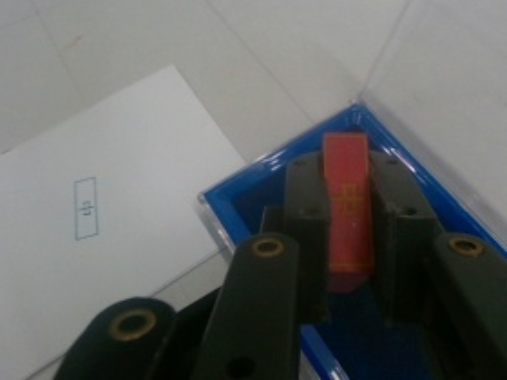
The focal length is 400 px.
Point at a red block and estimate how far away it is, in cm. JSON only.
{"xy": [346, 149], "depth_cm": 10.0}
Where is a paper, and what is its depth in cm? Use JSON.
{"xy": [64, 228], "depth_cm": 17.4}
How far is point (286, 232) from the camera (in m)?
0.077
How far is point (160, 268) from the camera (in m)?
0.164
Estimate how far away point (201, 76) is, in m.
0.216
